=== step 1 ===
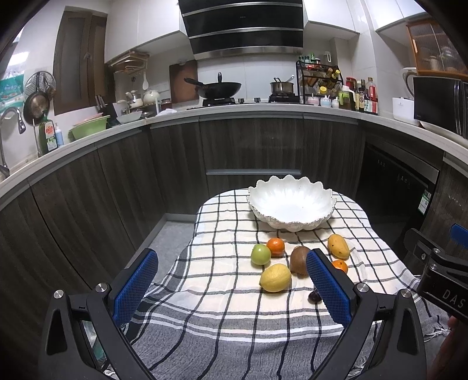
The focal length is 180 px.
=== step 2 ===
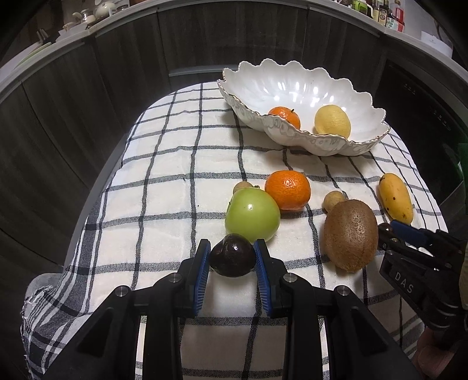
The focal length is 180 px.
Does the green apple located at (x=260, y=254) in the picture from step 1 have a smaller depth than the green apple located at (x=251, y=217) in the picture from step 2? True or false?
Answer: False.
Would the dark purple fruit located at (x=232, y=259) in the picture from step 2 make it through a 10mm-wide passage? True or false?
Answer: False.
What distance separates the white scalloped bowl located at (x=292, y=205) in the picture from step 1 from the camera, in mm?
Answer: 602mm.
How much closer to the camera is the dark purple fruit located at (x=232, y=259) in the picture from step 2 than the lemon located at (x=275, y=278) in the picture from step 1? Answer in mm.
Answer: 202mm.
